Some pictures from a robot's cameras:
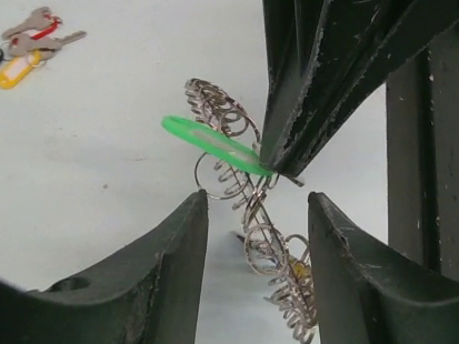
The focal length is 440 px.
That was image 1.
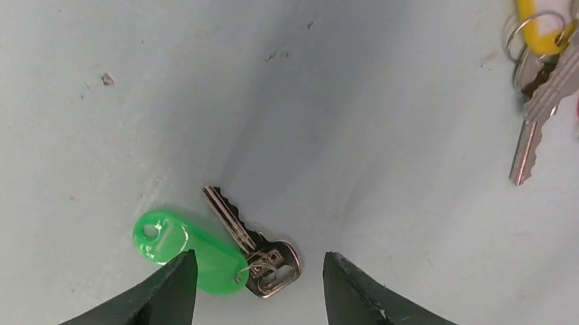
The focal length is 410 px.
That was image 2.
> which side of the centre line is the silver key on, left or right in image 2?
Right.
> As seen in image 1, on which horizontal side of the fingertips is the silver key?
Left.
